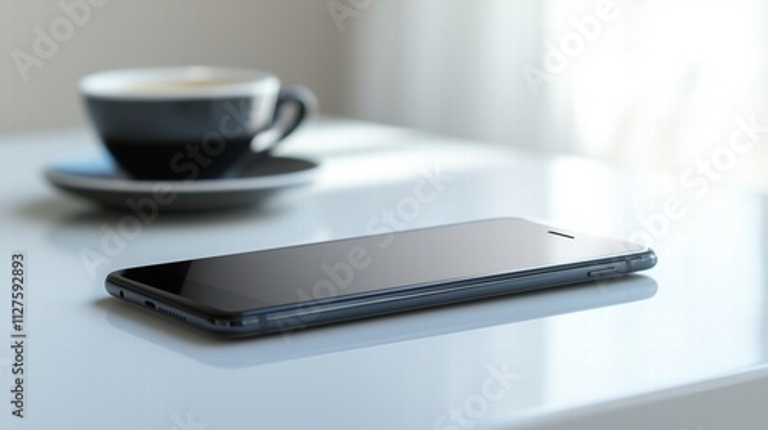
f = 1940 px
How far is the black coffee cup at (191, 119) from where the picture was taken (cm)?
Roughly 104.0 cm
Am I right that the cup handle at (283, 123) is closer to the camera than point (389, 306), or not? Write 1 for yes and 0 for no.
0
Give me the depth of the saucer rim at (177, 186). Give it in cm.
Roughly 100.5 cm
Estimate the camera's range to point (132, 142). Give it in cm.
Roughly 104.9 cm
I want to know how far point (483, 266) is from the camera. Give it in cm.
Roughly 83.5 cm
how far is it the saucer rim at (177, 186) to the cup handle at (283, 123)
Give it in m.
Roughly 0.214 m
